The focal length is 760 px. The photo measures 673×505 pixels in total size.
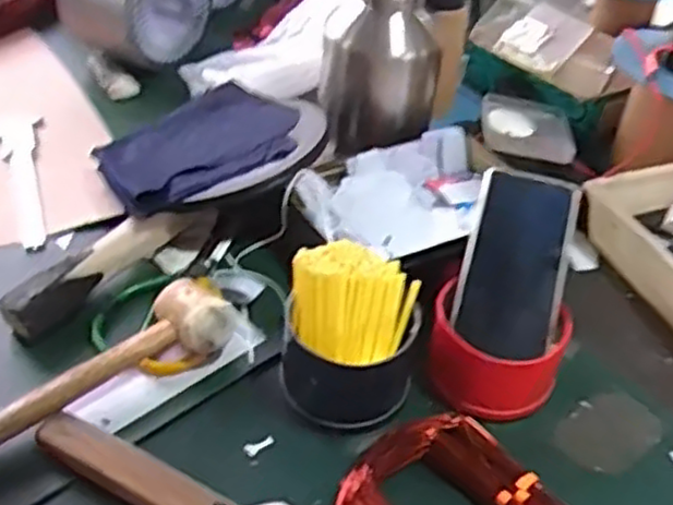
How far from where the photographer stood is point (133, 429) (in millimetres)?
566

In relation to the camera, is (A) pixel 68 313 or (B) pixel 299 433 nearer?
(B) pixel 299 433

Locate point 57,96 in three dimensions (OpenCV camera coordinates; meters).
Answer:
(-0.353, -0.200, 0.994)

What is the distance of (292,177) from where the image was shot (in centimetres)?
67.3

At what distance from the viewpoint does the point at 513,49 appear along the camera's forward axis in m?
0.923

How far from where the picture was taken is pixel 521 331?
1.917ft

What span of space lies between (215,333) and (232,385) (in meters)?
0.044

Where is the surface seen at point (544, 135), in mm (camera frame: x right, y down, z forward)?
(233, -130, 830)

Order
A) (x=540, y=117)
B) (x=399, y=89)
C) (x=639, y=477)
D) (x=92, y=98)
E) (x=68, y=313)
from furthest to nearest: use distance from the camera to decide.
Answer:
(x=92, y=98), (x=540, y=117), (x=399, y=89), (x=68, y=313), (x=639, y=477)

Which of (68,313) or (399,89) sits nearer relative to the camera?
(68,313)

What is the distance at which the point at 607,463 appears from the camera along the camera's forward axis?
568 millimetres

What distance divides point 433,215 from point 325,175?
0.367 ft

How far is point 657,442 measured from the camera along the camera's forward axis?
0.580 meters

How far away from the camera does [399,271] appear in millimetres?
579

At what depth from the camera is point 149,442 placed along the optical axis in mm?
563

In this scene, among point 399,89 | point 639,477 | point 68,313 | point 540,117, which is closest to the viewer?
point 639,477

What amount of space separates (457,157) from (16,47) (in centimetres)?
62.3

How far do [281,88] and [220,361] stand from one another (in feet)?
1.155

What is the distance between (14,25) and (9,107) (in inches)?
5.14

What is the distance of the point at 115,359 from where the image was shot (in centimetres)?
57.2

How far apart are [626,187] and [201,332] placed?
45.0cm

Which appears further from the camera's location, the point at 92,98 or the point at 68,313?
the point at 92,98

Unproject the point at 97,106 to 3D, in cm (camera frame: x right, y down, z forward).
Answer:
(-28.9, -18.0, 95.0)
